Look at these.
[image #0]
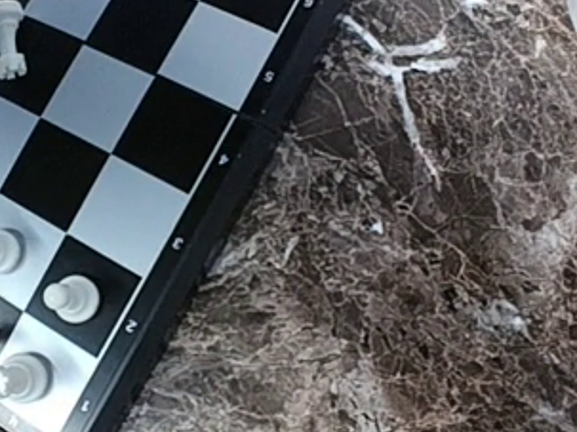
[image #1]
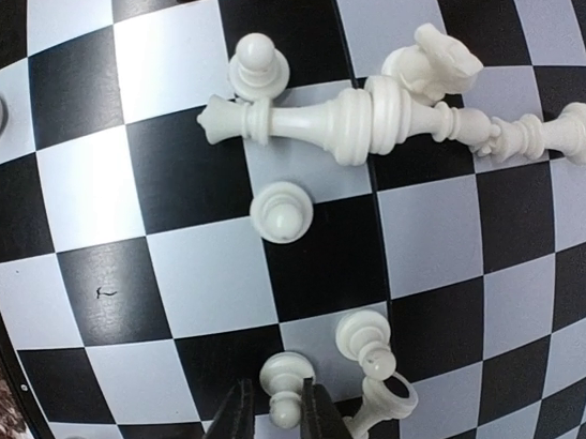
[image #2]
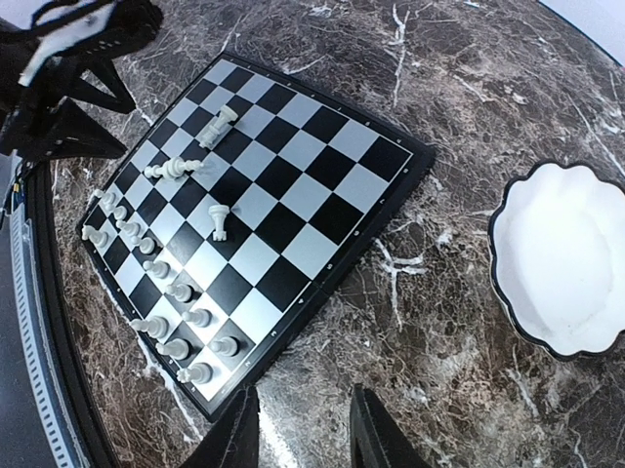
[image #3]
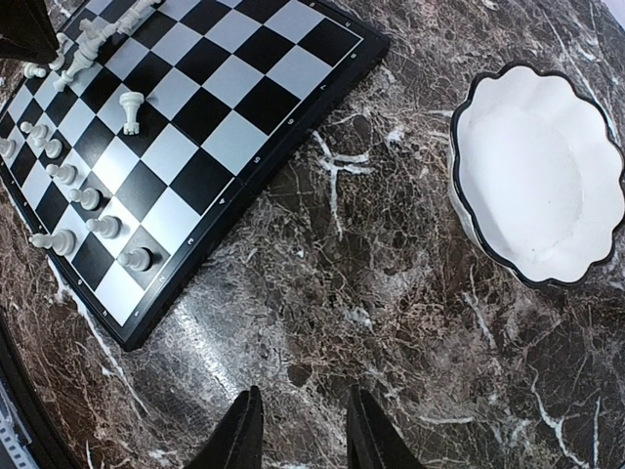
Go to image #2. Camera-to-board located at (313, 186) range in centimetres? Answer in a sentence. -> From where the picture was taken, the board located at (313, 186) is about 26.8 centimetres away.
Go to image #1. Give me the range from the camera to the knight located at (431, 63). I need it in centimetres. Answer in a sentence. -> As far as I can tell, the knight located at (431, 63) is 7.3 centimetres from the camera.
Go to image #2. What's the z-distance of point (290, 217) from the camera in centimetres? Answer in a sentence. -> The range from the camera to point (290, 217) is 26.5 centimetres.
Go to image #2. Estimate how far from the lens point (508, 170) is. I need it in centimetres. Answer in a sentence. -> Seen from the camera, point (508, 170) lies at a depth of 24.3 centimetres.
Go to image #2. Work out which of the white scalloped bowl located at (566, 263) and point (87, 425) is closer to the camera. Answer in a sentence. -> Of the white scalloped bowl located at (566, 263) and point (87, 425), the shallower in depth is the white scalloped bowl located at (566, 263).
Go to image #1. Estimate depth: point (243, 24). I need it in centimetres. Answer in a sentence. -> Point (243, 24) has a depth from the camera of 9.0 centimetres.
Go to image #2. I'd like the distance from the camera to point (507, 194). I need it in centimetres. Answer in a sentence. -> The distance from the camera to point (507, 194) is 19.7 centimetres.
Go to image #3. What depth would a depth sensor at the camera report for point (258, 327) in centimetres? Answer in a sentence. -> Seen from the camera, point (258, 327) lies at a depth of 21.0 centimetres.
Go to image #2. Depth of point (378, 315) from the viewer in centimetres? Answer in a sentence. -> The estimated depth of point (378, 315) from the camera is 24.0 centimetres.
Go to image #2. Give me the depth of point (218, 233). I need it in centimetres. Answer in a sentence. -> The estimated depth of point (218, 233) from the camera is 26.6 centimetres.
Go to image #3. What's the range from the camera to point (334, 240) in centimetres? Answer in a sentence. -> The camera sees point (334, 240) at a depth of 20.9 centimetres.
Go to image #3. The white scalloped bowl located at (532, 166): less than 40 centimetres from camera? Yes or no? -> Yes.
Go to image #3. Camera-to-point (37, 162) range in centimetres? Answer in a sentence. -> The image puts point (37, 162) at a depth of 21.6 centimetres.
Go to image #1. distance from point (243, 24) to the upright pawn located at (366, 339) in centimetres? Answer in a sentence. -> The upright pawn located at (366, 339) lies at a distance from point (243, 24) of about 9.2 centimetres.
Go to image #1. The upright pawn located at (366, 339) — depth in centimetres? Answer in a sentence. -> Measured from the camera, the upright pawn located at (366, 339) is 9.4 centimetres away.
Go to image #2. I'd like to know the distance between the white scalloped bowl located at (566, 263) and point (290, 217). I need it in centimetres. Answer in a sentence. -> The distance of the white scalloped bowl located at (566, 263) from point (290, 217) is about 22.4 centimetres.
